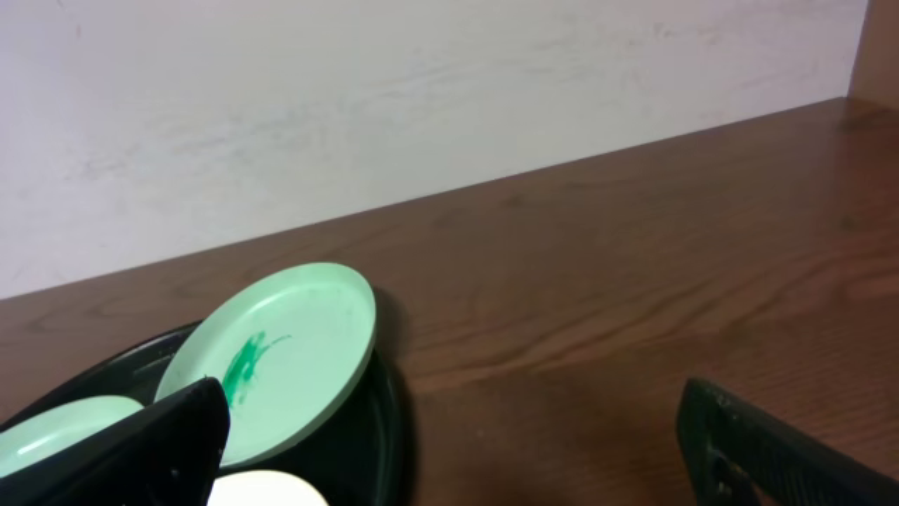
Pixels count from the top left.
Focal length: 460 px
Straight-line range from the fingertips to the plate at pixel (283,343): 0.313 metres.
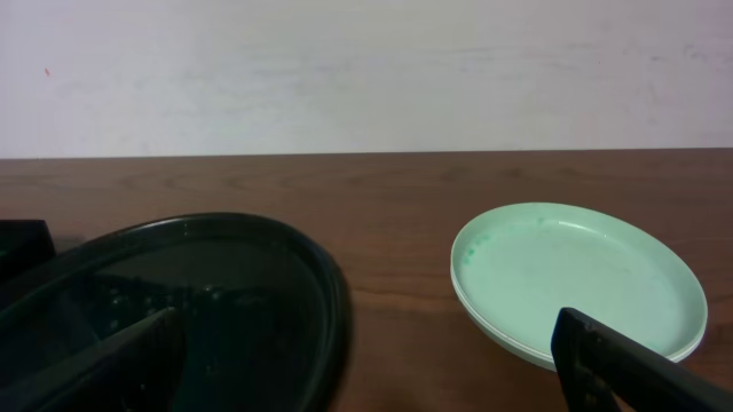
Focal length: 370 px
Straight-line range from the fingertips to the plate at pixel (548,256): 0.306 metres.
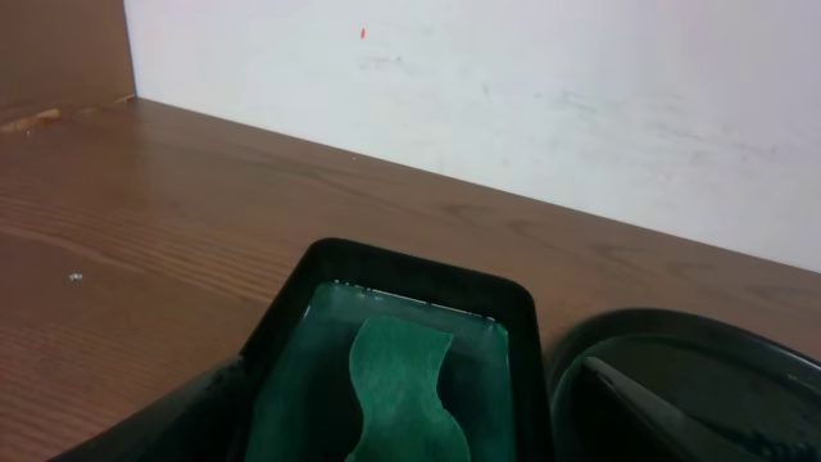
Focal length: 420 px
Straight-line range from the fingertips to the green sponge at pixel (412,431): 0.157 metres.
